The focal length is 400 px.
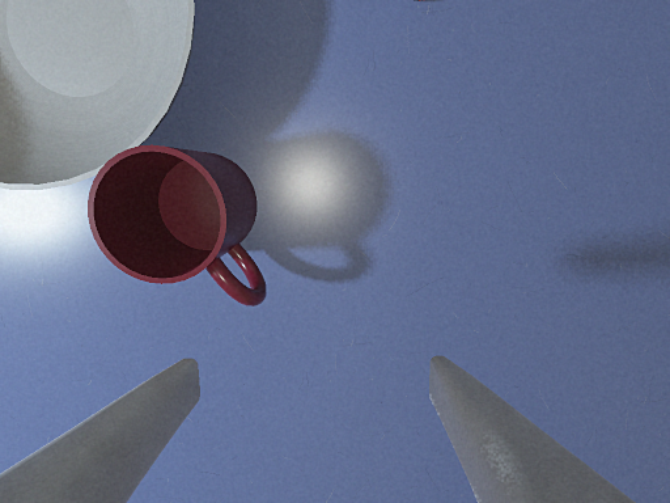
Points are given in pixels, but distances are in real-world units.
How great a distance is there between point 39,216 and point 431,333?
0.290 metres

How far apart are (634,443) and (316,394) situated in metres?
0.251

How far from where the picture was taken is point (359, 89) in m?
0.259

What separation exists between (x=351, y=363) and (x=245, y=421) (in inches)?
3.75

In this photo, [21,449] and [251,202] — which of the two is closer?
[251,202]

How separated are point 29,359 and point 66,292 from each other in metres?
0.063

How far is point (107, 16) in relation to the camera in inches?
9.73

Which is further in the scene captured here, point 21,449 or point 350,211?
point 21,449

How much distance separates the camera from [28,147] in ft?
0.797

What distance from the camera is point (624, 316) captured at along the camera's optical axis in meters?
0.289

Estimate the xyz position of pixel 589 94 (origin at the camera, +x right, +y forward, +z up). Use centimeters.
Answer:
(16.6, 25.8, 10.2)

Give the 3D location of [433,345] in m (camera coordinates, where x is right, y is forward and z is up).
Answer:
(0.073, 0.294, -0.069)

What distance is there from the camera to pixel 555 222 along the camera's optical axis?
0.275m

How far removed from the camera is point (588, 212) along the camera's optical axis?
0.274 meters

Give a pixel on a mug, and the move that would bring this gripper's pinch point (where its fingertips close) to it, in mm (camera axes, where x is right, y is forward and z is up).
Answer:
(176, 218), offset (-102, 140, 65)

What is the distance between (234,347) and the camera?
0.969ft

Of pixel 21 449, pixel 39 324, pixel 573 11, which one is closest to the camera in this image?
pixel 573 11

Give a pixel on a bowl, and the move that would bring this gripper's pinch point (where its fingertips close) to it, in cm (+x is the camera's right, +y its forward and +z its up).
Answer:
(85, 83), offset (-15.4, 12.3, 15.1)

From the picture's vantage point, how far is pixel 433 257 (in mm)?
281
